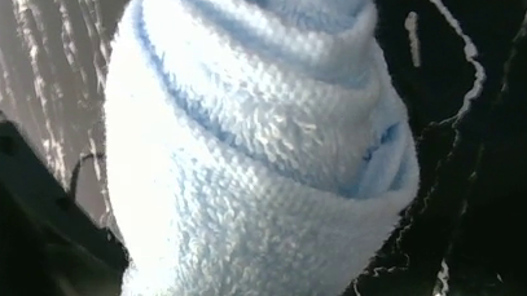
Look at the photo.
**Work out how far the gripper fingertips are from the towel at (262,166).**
Distance is 7.9 cm.

